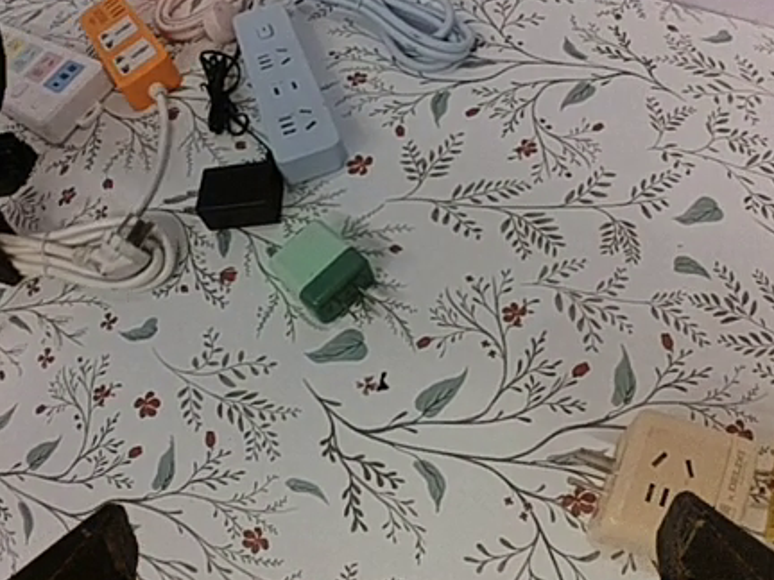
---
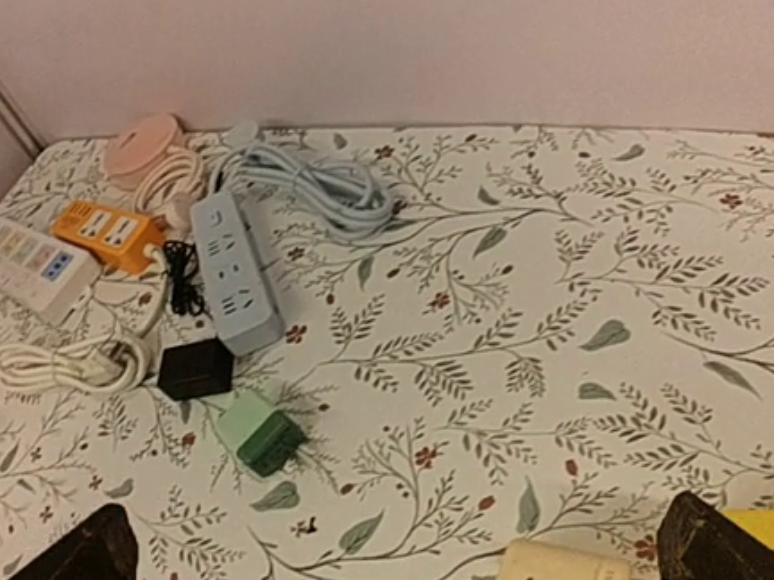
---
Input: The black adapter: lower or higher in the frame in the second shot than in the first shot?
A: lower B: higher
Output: A: lower
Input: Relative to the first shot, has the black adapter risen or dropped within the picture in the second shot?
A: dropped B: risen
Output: A: dropped
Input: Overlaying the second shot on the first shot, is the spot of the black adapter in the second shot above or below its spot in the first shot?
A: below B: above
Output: A: below
